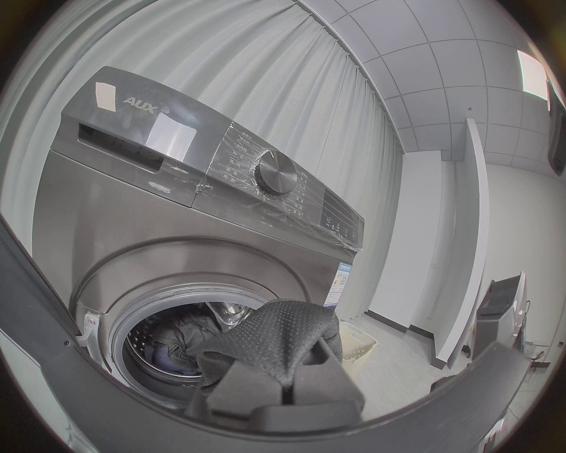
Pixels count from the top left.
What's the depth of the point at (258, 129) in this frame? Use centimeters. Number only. 68.2
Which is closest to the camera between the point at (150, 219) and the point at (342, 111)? point at (150, 219)
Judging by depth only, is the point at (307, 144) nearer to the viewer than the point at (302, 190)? no
